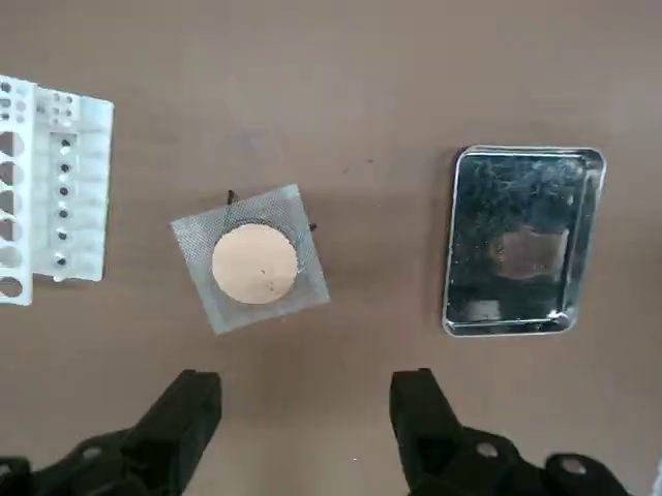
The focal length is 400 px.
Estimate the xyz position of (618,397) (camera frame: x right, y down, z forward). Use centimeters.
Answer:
(46.0, 23.6, 64.2)

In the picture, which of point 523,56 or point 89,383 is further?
point 89,383

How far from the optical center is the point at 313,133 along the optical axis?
0.489 metres

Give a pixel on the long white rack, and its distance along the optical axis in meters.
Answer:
(47, 191), 0.463 meters

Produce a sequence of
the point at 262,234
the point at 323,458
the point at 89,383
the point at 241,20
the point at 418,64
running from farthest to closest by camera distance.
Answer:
the point at 323,458 → the point at 89,383 → the point at 418,64 → the point at 241,20 → the point at 262,234

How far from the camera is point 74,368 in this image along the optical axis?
0.532 meters

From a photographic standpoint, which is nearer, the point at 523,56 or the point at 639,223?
the point at 523,56

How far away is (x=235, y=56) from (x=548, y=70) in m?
0.386

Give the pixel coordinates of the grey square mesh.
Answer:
(251, 258)

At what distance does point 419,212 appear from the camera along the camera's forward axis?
0.528 meters

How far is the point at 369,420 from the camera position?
1.972 feet

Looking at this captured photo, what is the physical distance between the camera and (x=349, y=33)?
464mm

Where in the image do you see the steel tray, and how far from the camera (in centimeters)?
(521, 241), 55.3 centimeters

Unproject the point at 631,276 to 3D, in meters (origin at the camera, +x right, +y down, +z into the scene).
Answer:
(0.440, 0.036, 0.587)

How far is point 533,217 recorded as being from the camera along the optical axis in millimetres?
546

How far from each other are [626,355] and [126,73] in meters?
0.804

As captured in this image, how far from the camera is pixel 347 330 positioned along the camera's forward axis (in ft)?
1.836

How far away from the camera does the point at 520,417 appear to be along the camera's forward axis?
2.070 ft

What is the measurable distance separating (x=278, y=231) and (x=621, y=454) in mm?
711

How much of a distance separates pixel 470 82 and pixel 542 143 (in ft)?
0.421
